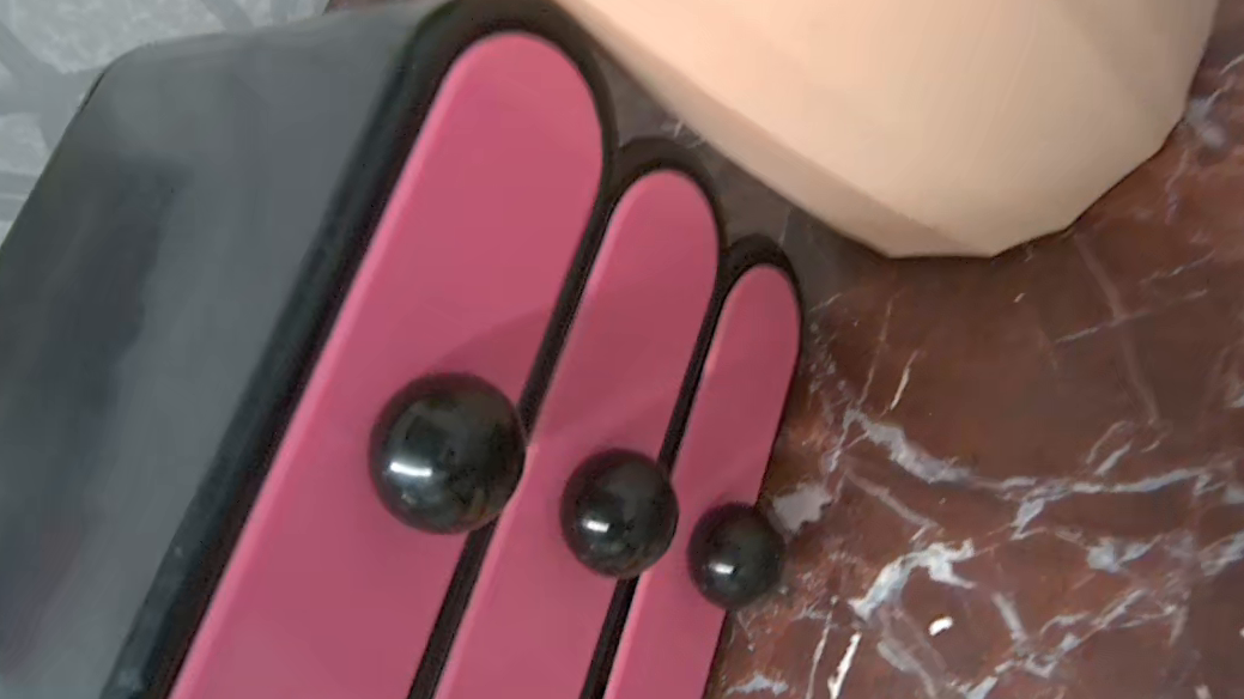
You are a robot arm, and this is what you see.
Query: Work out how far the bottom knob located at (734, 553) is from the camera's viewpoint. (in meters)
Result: Roughly 0.240 meters
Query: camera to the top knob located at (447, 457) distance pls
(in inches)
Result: Roughly 6.1 inches
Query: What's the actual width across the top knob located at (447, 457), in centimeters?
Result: Roughly 2.7 centimeters
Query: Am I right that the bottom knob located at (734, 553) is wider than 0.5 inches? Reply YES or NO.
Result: YES
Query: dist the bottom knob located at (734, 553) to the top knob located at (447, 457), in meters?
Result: Roughly 0.111 meters
